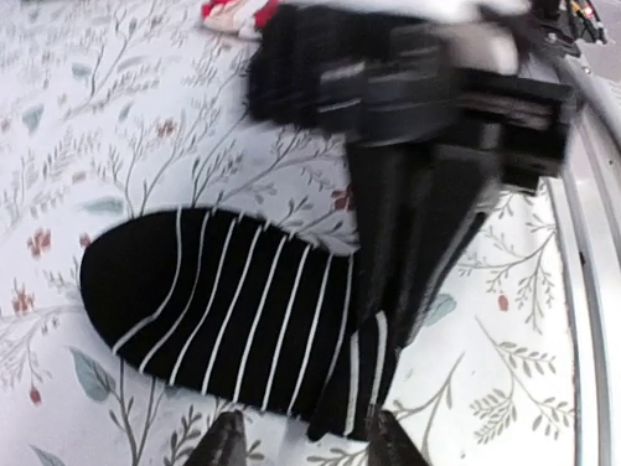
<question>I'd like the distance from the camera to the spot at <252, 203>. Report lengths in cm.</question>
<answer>21.4 centimetres</answer>
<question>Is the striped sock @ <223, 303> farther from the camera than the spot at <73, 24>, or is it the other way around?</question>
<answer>the spot at <73, 24></answer>
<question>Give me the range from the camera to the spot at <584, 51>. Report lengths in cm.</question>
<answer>34.3 centimetres</answer>
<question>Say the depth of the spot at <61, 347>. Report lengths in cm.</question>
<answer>16.4 centimetres</answer>
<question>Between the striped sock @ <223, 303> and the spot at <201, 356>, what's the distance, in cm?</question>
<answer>2.6 centimetres</answer>
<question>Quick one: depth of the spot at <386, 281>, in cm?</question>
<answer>15.2 centimetres</answer>
